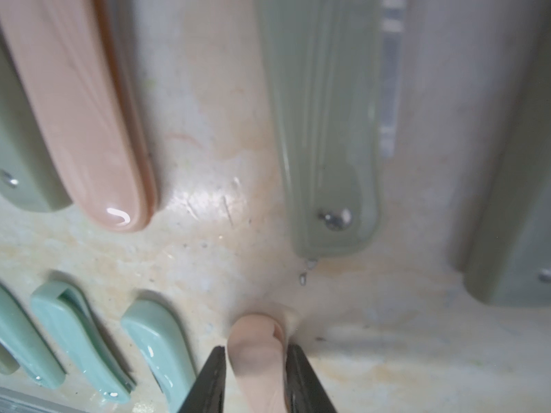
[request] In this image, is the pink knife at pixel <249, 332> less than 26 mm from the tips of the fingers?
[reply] Yes
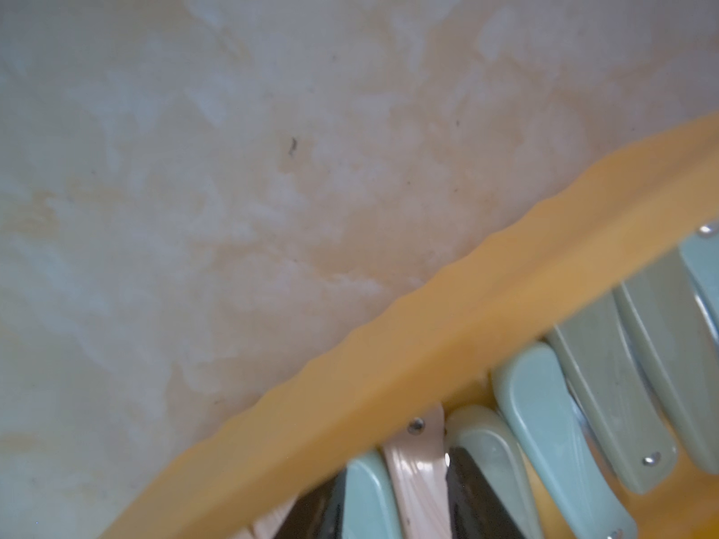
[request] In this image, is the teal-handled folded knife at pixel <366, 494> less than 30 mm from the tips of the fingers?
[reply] Yes
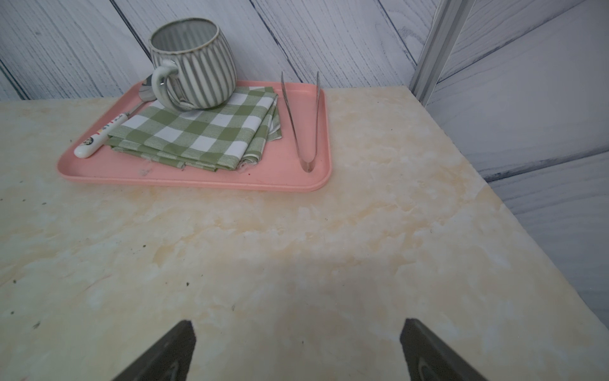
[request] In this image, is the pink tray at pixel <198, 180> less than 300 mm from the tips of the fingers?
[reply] Yes
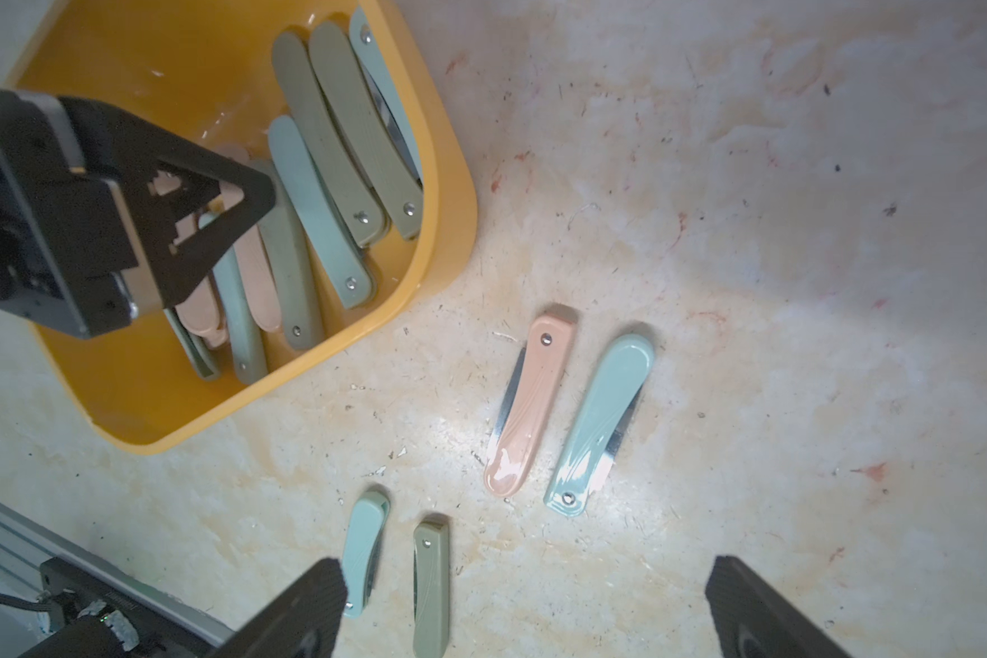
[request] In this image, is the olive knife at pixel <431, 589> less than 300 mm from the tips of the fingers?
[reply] Yes
